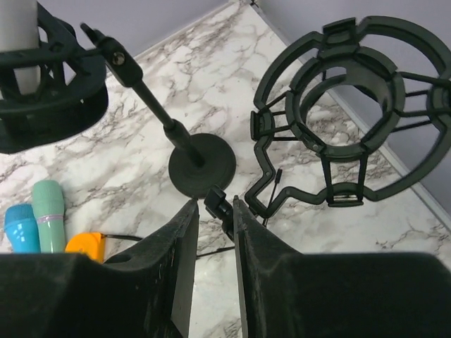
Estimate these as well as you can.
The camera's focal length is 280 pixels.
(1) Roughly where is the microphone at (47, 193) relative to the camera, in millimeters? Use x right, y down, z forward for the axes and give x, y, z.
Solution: (-287, 38, 438)
